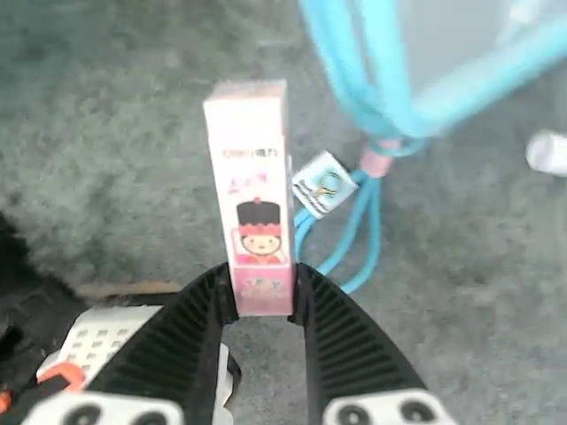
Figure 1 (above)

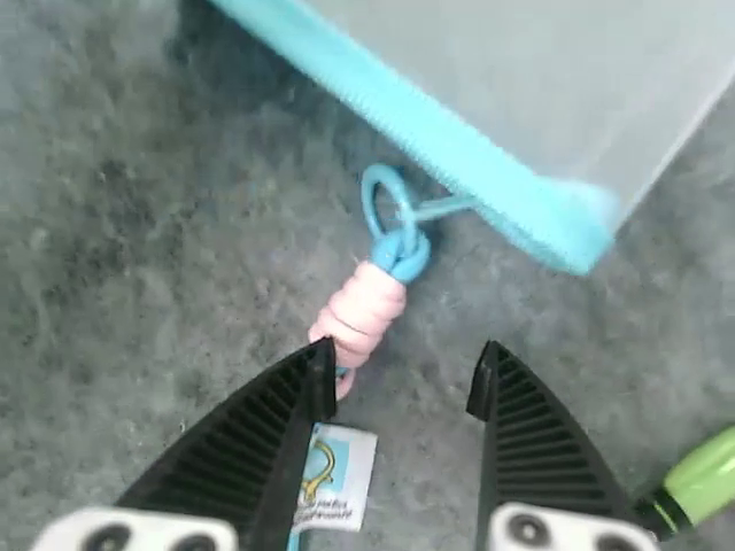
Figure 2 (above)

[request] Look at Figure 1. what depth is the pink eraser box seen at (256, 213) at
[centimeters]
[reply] roughly 10.5cm
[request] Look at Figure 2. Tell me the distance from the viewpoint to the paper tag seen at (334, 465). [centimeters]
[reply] roughly 14.1cm
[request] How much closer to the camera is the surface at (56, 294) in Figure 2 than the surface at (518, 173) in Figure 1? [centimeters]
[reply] 9.9cm
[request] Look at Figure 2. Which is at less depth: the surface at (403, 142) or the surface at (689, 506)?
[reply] the surface at (403, 142)
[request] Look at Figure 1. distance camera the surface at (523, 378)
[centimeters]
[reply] roughly 27.3cm
